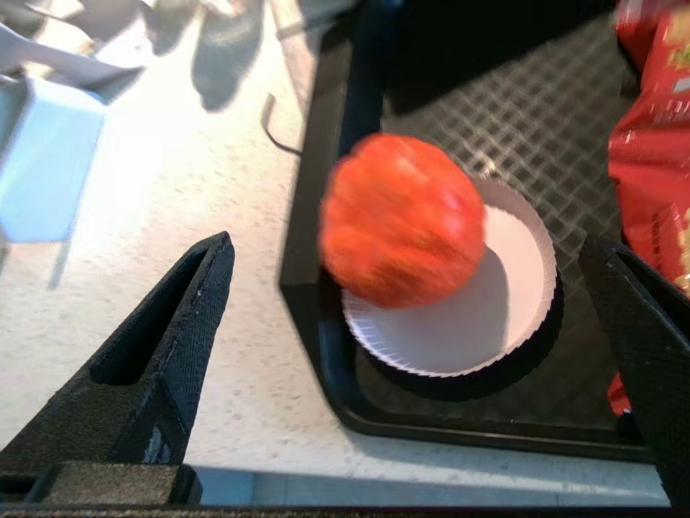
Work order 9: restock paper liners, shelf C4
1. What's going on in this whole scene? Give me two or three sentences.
A gripper with two dark fingers is positioned over a pale speckled surface and a black tray with a textured bottom. In the tray are a shallow white round container, with a blurry orange-red object over it, and some shiny red packaging. A light blue object lies off to the left, and strong light brightens the surface.
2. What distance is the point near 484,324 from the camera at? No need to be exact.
approximately 24 centimeters
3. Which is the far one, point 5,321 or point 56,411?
point 5,321
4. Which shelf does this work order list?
The work order lists shelf C4.
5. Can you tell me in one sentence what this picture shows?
A crumpled-looking orange-red object sits partly over a shallow white round container in a black tray, seen between the dark fingers of a gripper.
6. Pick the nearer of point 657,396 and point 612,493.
point 657,396
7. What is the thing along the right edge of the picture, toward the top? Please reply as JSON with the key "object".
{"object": "shiny red packaging"}
